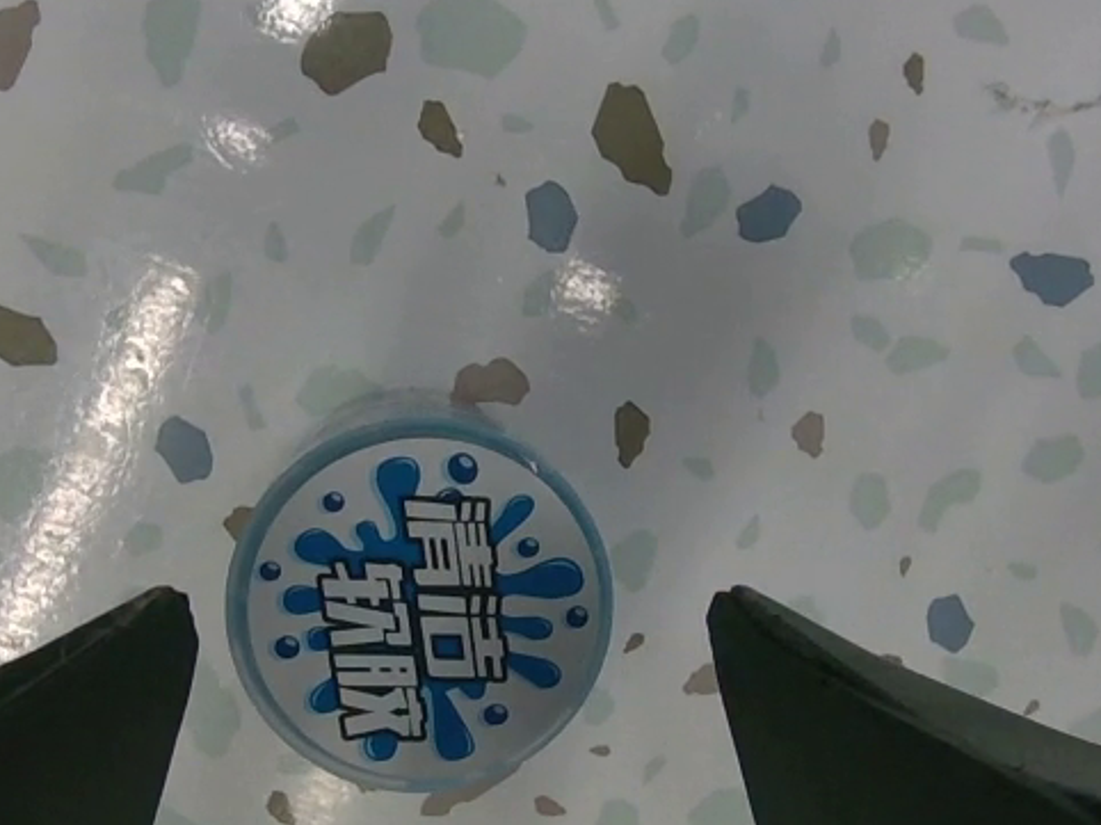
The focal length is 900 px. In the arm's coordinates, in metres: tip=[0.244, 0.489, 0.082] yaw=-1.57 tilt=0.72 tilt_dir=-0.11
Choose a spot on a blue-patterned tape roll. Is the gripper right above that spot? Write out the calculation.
Blue-patterned tape roll: at (421, 620)
Spot straight below the gripper: (448, 609)
Error right in the picture ≈ -0.005 m
Error up in the picture ≈ -0.002 m
Picture right, in the arm's axes = (cos(yaw), sin(yaw)) = (cos(-1.57), sin(-1.57)) = (0.001, -1.000)
Picture up, in the arm's axes = (-sin(yaw), cos(yaw)) = (1.000, 0.001)
Move = error right × picture right + error up × picture up = -0.005 × (0.001, -1.000) + (-0.002) × (1.000, 0.001) = (-0.002, 0.005) m
Target = tip + move = (0.244, 0.489) + (-0.002, 0.005) = (0.242, 0.494) m
Length of the move = √((-0.002)² + 0.005²) = 0.005 m
Lined up (within 0.02 m)? 0.005 < 0.02, so yes
